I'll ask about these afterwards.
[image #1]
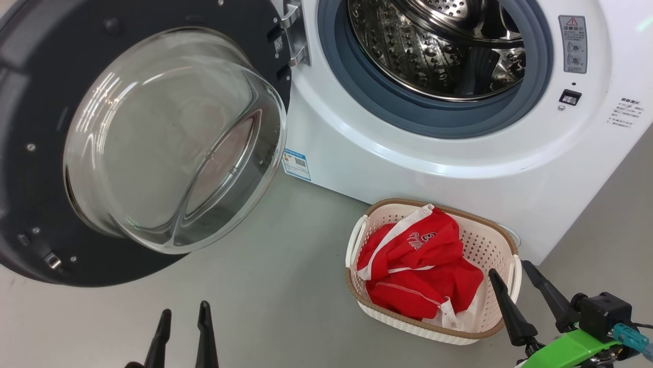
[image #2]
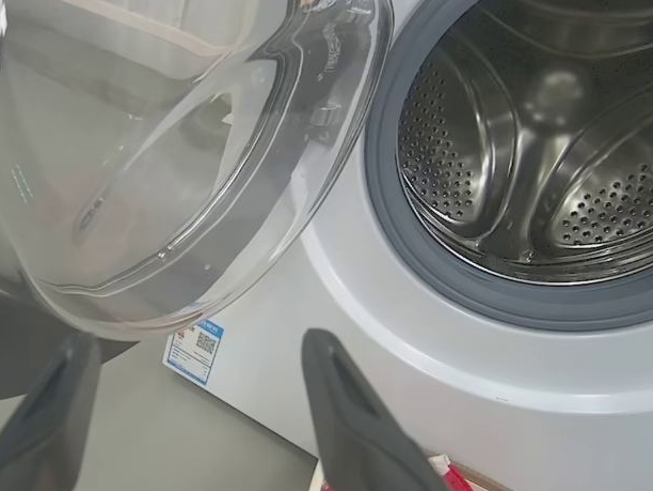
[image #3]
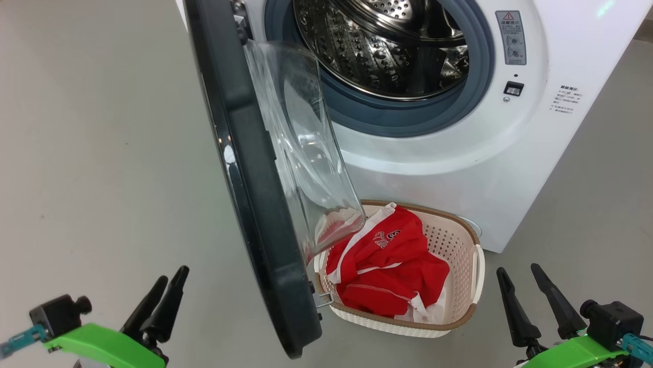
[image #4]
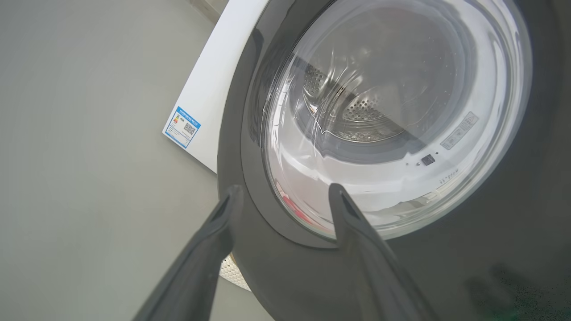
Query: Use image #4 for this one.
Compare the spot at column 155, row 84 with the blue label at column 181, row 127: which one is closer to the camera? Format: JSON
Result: {"value": "blue label at column 181, row 127"}
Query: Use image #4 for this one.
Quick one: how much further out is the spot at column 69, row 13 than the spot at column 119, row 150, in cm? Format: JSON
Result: {"value_cm": 9.3}
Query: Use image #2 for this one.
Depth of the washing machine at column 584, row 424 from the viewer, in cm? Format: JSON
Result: {"value_cm": 54.0}
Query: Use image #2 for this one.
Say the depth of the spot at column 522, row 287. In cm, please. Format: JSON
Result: {"value_cm": 55.0}
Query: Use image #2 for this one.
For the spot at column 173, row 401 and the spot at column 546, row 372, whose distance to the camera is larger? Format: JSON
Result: {"value": "spot at column 173, row 401"}
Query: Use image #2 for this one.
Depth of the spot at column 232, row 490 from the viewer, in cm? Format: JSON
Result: {"value_cm": 61.9}
